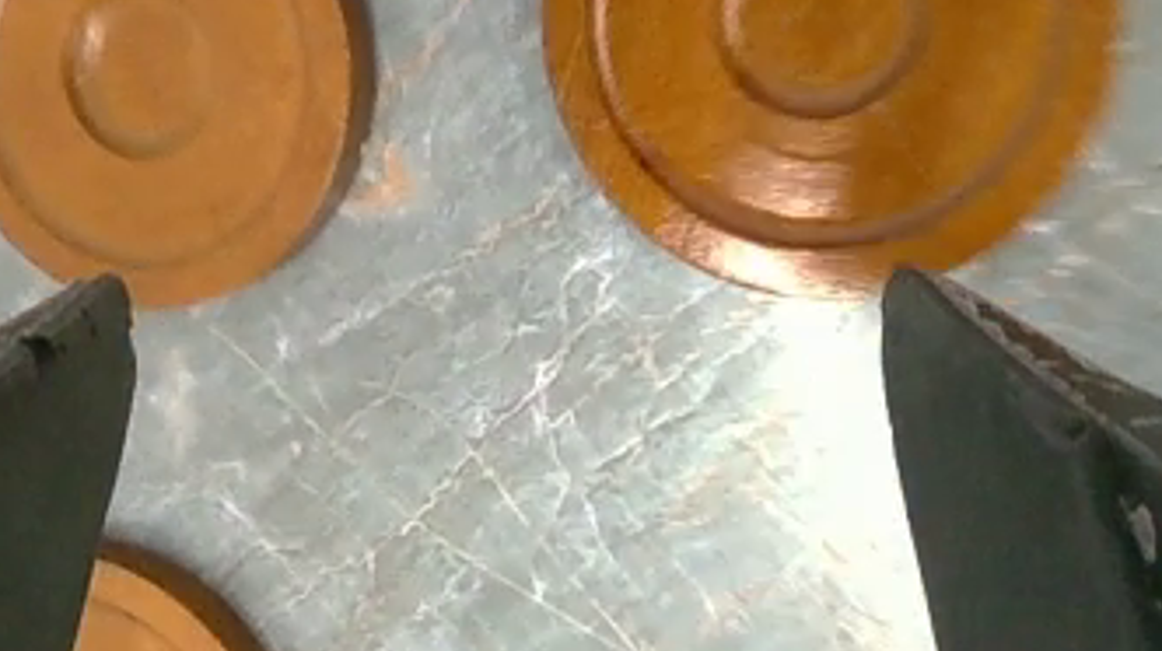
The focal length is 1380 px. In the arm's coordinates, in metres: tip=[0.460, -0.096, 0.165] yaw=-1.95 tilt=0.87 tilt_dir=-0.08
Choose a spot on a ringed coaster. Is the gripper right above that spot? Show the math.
Ringed coaster: pixel (831, 15)
Spot straight below the gripper: (728, 206)
Gap right in the picture ≈ 0.020 m
Gap up in the picture ≈ 0.037 m
Picture right, in the arm's axes = (cos(yaw), sin(yaw)) = (cos(-1.95), sin(-1.95)) = (-0.370, -0.929)
Picture up, in the arm's axes = (-sin(yaw), cos(yaw)) = (0.929, -0.370)
Move = gap right × picture right + gap up × picture up = 0.020 × (-0.370, -0.929) + 0.037 × (0.929, -0.370) = (0.027, -0.032) m
Target = tip + move = (0.460, -0.096) + (0.027, -0.032) = (0.487, -0.128) m
Distance to move = √(0.027² + (-0.032)²) = 0.042 m
Lined up (within 0.02 m)? 0.042 ≥ 0.02, so no
